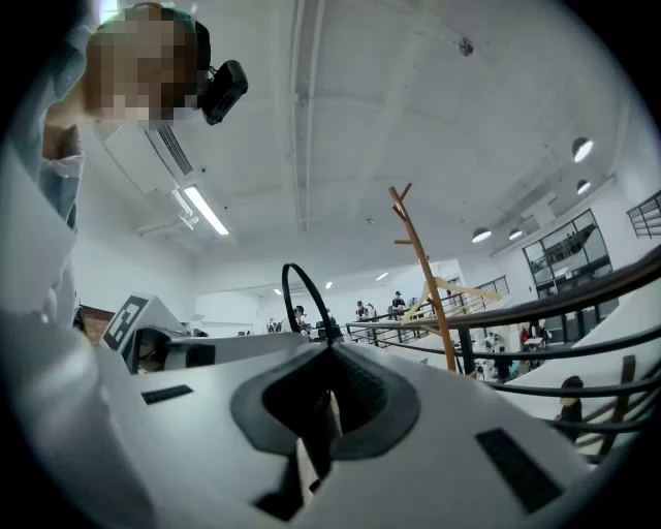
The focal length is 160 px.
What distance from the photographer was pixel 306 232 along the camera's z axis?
3745mm

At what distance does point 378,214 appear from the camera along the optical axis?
3634 mm

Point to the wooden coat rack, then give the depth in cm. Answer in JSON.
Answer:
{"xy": [428, 272], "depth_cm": 54.2}

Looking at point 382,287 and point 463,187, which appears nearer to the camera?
point 463,187

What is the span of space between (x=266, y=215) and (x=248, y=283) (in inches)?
64.51

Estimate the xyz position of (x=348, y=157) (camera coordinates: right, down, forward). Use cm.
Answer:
(27.3, -172.7, 220.1)

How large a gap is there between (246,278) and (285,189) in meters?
2.234

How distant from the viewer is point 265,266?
3.521 metres

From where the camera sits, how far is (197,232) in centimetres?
279.5

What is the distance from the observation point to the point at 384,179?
8.782ft

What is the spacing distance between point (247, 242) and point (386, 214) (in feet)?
11.568

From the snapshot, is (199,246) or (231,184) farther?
(199,246)

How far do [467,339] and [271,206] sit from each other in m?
3.277

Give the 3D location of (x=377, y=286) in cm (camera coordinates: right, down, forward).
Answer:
(143.5, 66.6, 473.7)

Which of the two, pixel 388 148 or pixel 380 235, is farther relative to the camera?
pixel 380 235

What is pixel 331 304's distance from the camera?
455.4 centimetres

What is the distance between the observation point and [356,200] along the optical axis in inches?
123.27

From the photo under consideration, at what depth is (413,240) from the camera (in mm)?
591
